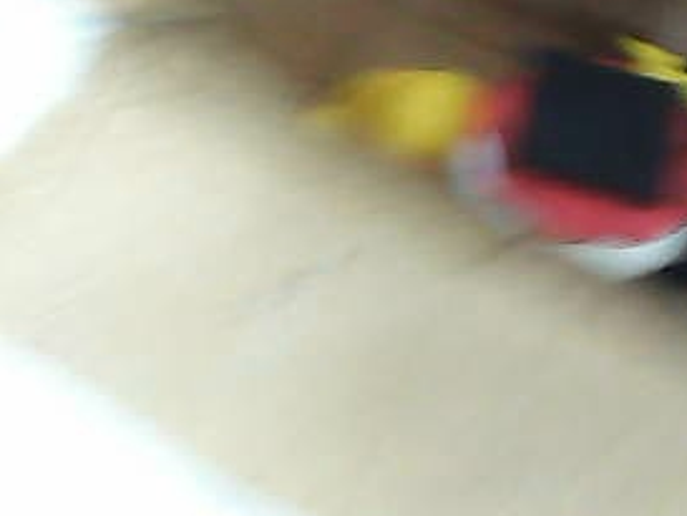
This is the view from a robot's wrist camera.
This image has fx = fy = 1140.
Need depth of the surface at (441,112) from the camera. 0.277 m
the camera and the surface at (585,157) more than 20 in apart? Nope
